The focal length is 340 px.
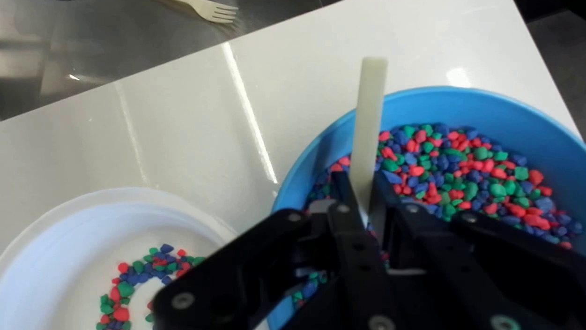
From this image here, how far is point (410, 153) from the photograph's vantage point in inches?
7.51

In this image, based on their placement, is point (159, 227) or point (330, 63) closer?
point (159, 227)

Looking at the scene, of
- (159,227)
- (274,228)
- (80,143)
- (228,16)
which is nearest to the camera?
(274,228)

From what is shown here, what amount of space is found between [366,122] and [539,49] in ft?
4.397

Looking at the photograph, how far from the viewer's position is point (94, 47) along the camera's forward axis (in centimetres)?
43.4

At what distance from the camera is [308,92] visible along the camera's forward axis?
9.40 inches

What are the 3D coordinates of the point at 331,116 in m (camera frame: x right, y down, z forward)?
(0.026, -0.034, 0.236)

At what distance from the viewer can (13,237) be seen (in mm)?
233

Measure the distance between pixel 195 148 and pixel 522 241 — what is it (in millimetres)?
193

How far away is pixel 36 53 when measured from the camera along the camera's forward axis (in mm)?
435

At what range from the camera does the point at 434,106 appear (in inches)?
7.03

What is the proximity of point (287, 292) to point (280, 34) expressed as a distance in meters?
0.187

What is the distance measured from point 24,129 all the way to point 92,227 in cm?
10.9

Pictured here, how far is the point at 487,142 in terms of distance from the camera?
189 mm

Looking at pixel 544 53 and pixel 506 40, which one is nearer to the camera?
pixel 506 40

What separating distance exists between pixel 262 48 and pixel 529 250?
0.200m

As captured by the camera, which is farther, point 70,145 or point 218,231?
point 70,145

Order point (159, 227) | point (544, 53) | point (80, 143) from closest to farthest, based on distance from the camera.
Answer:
point (159, 227) < point (80, 143) < point (544, 53)

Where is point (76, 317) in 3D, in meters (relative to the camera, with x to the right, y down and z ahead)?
(-0.135, 0.095, 0.215)

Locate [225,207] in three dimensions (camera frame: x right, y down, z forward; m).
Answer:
(-0.045, 0.028, 0.231)

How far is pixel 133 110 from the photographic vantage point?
0.241 m

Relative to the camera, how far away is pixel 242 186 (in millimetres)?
232

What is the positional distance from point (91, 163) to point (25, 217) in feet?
0.184
